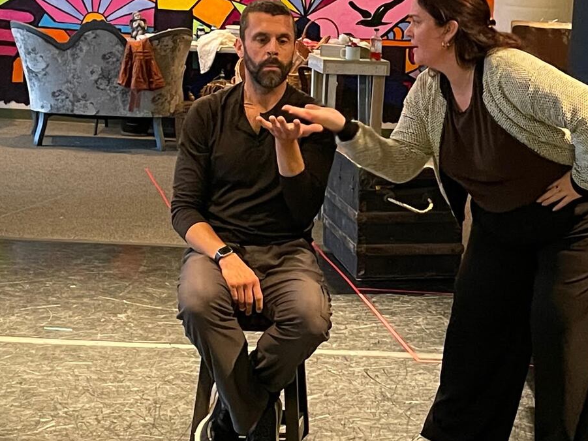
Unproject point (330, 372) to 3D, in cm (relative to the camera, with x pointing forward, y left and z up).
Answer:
(420, -12, -52)

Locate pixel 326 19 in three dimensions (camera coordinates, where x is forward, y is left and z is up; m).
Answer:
(10.03, -0.27, 1.65)

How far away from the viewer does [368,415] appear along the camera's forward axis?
150 inches

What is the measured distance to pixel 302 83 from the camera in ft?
27.5

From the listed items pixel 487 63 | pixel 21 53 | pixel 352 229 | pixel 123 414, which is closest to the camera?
pixel 487 63

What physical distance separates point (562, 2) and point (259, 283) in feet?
23.0

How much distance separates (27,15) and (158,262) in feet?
16.4

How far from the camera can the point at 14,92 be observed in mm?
10207

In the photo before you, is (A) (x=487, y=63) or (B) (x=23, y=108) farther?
(B) (x=23, y=108)

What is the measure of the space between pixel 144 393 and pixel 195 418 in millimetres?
563

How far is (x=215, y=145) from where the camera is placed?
339 centimetres

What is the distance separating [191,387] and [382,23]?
21.3 ft

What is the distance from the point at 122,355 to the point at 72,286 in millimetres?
961

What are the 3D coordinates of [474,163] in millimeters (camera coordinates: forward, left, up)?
(3151, -466, 147)

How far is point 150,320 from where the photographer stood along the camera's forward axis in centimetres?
476

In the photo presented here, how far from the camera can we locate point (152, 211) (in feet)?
22.4

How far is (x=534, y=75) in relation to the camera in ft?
9.88

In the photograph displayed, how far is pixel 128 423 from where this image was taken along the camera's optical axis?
12.1ft

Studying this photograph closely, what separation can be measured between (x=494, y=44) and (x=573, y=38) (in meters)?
2.42

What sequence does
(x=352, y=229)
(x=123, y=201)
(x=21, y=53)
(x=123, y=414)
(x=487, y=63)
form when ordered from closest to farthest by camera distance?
(x=487, y=63) < (x=123, y=414) < (x=352, y=229) < (x=123, y=201) < (x=21, y=53)

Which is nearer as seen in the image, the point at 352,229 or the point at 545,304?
the point at 545,304

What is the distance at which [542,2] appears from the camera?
9518mm

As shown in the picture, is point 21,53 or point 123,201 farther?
point 21,53
